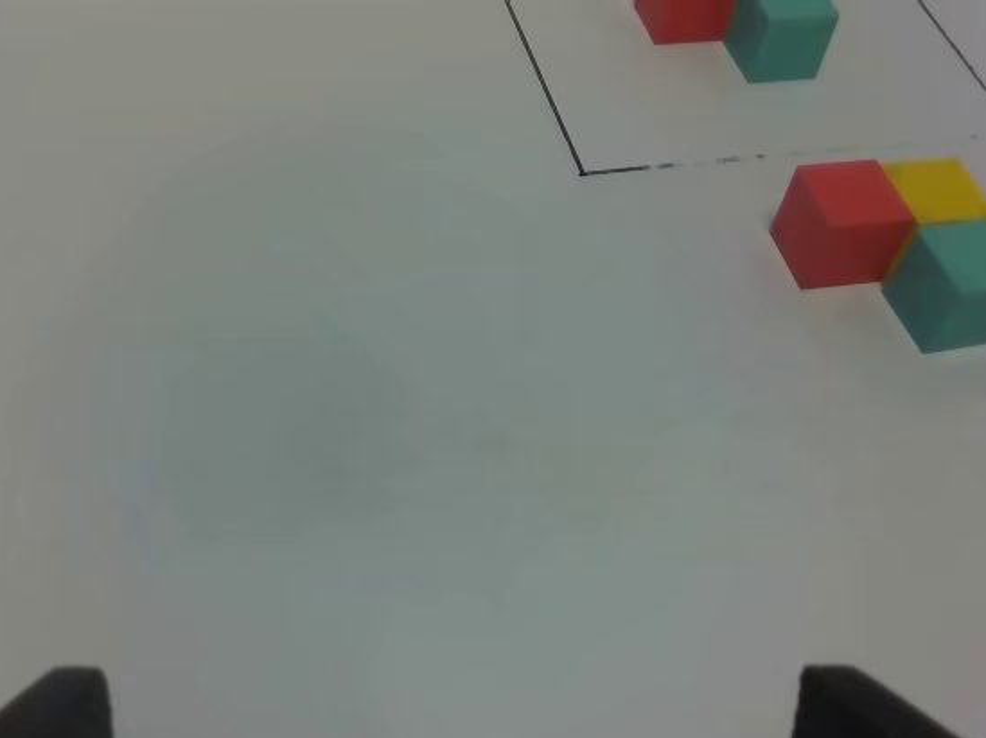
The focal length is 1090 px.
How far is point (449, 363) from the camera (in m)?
0.463
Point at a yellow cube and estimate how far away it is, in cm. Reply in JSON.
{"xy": [940, 193], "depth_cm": 48.5}
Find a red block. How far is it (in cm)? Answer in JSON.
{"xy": [841, 228], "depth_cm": 47.9}
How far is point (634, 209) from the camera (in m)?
0.524
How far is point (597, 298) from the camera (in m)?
0.488
